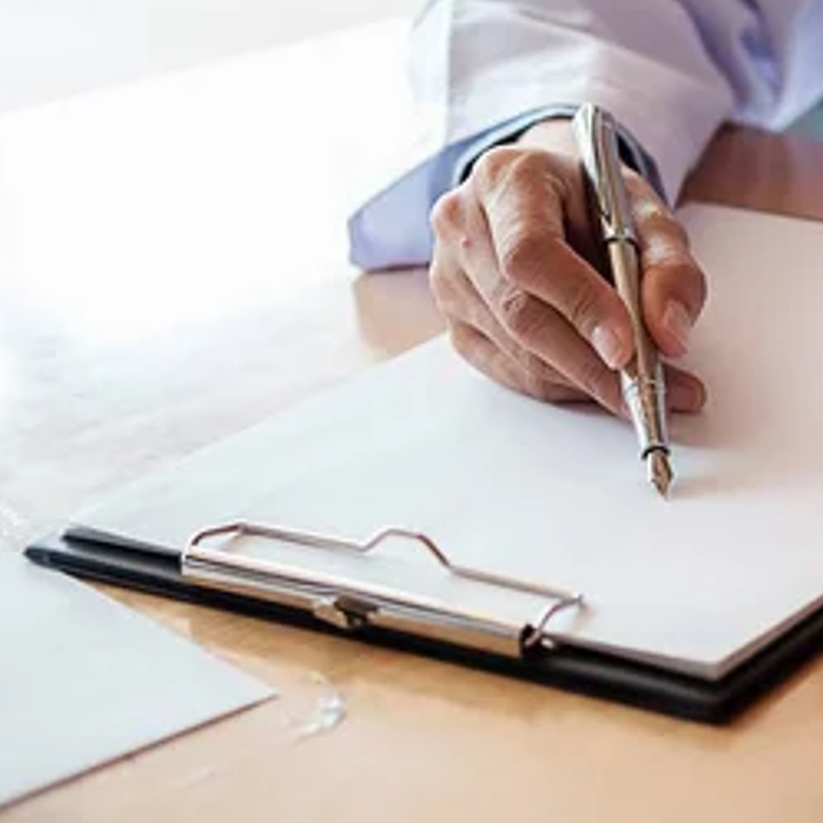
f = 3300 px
**The clipboard clip at column 371, row 596 — depth, in centimetres? Reply in plain English.**
Somewhere near 94.3 centimetres.

**Tell which is farther away: the black clipboard at column 543, row 656 or the pen at column 626, row 285. Reply in plain English.**
the pen

**In this picture, how far from the camera is the clipboard at column 517, row 444, in centimetres? Reply in plain English.**
Roughly 104.0 centimetres from the viewpoint.

**Sanity check: how long is the clipboard clip at column 371, row 596 really, in centimetres? Reply in plain English.**
Approximately 11.4 centimetres.

**Along the viewing direction, how far away is the white paper at column 755, row 467, in centimetres? Reply in plain English.**
It's roughly 101.7 centimetres from the lens.

